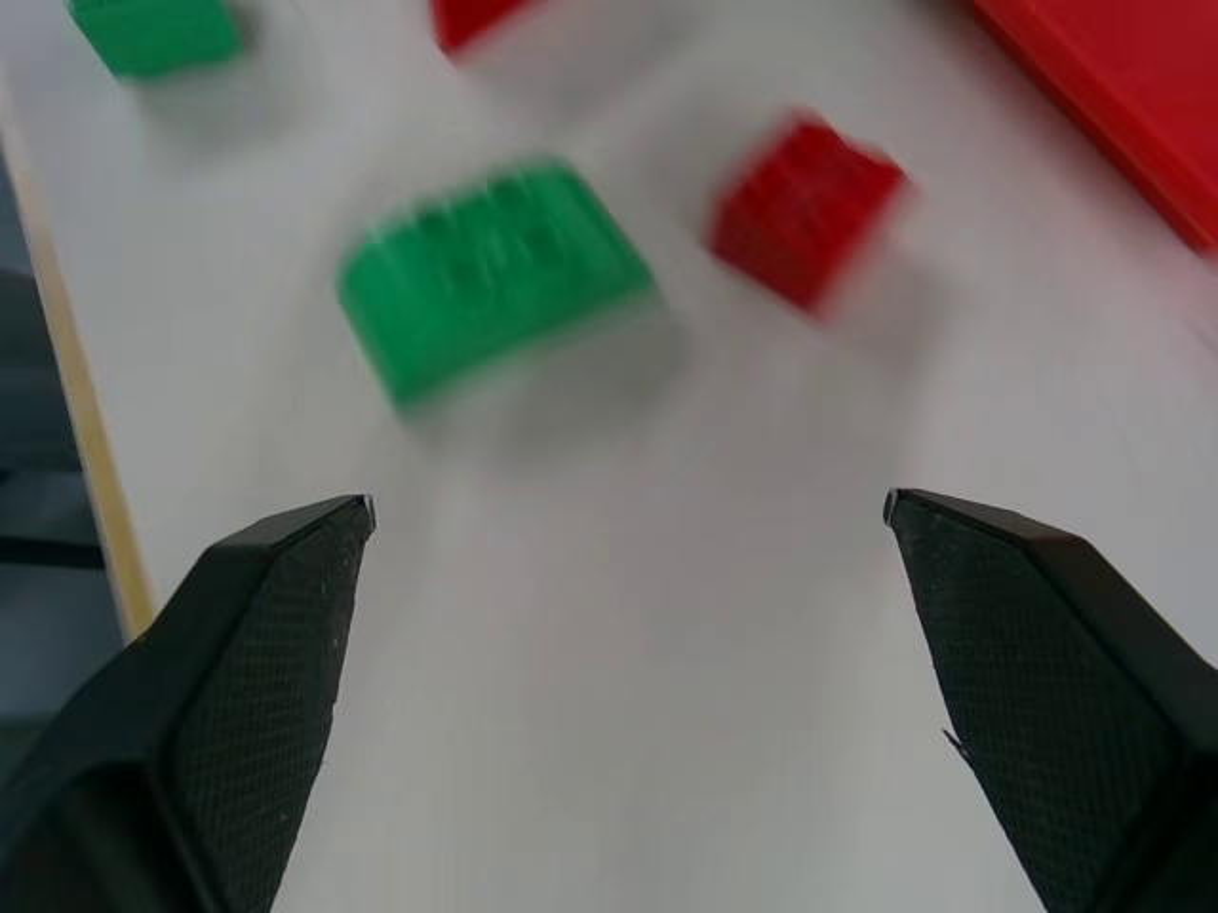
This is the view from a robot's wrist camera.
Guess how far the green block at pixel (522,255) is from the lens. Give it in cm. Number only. 15.9
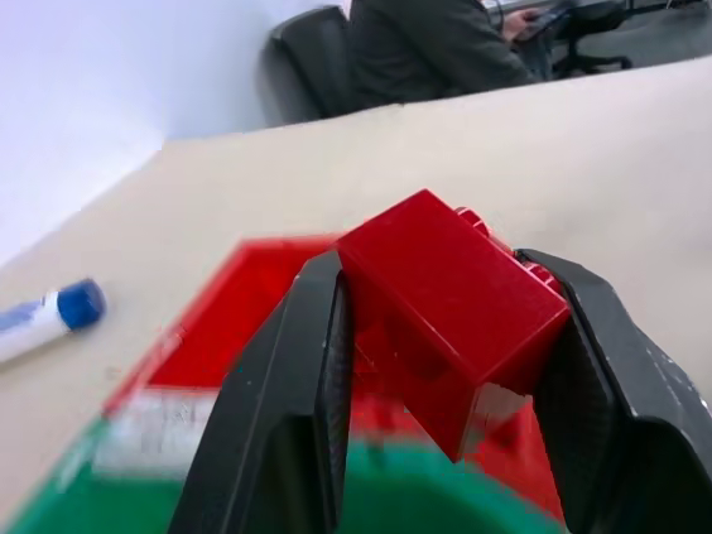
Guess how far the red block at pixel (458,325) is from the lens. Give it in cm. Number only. 7.3
